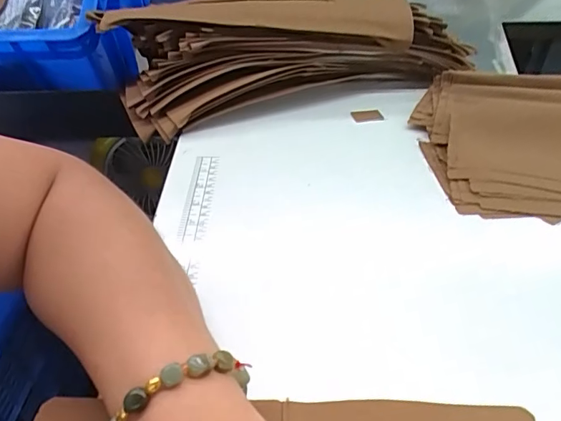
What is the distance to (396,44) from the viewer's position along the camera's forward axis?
52.0cm

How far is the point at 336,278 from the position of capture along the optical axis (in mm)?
558

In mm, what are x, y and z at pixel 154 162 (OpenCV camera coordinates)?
(-238, -91, 847)

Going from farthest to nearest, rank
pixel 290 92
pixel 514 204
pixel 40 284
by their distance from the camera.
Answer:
pixel 290 92
pixel 514 204
pixel 40 284

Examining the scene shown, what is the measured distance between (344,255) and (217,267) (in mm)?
158

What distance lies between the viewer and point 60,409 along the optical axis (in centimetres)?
24.9

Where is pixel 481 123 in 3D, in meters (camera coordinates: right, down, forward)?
(0.190, -0.083, 0.441)

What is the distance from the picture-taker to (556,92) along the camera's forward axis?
46.7 cm

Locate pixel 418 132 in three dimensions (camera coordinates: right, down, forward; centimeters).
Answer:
(14.2, -8.0, 47.5)

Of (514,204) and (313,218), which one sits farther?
(313,218)

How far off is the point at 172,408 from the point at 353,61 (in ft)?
1.46

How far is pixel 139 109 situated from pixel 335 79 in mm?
226

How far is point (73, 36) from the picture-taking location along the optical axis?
1.698 ft

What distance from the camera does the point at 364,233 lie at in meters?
0.53

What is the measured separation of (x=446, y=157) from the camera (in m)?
0.42

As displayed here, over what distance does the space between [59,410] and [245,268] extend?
32.8cm

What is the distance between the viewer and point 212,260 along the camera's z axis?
0.56 m

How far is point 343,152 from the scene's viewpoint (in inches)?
19.39

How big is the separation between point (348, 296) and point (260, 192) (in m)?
0.17

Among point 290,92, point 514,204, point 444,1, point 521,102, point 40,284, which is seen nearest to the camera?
point 40,284

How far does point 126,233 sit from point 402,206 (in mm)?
327

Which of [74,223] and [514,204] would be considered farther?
[514,204]

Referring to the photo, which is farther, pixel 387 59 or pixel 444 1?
pixel 444 1
